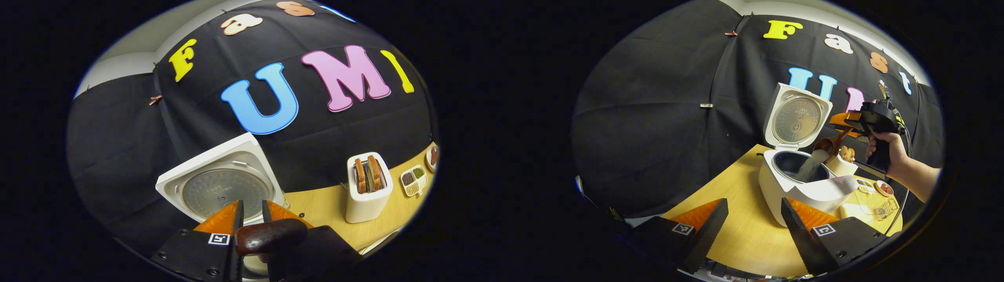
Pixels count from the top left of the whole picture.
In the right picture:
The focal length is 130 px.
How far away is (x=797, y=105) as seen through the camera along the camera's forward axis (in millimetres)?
371

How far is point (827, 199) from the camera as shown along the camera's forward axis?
0.20 m

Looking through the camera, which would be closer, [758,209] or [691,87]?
[758,209]

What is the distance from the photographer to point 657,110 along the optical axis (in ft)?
1.59

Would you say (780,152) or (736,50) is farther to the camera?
(736,50)

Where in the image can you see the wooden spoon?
(829, 143)

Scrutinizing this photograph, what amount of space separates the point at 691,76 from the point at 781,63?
575mm

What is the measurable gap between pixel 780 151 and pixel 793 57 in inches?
28.72

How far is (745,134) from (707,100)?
1.264 feet

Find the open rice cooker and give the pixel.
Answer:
[800,176]

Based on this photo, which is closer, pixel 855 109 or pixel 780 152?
pixel 780 152

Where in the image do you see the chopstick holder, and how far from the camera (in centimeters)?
[842,164], 45.4 centimeters

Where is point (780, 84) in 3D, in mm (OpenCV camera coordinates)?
(80, -204, 331)

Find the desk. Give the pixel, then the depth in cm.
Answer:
[741, 231], 24.9 cm

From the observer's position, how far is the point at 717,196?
35.4 cm

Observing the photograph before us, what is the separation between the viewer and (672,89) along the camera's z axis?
1.678ft

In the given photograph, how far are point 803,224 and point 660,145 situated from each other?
0.75 meters

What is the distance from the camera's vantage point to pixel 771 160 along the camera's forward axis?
38.0 centimetres

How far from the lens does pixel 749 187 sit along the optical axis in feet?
1.42

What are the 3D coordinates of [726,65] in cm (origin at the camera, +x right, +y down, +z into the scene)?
(-18.6, -62.5, 71.2)

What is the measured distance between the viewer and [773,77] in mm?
710
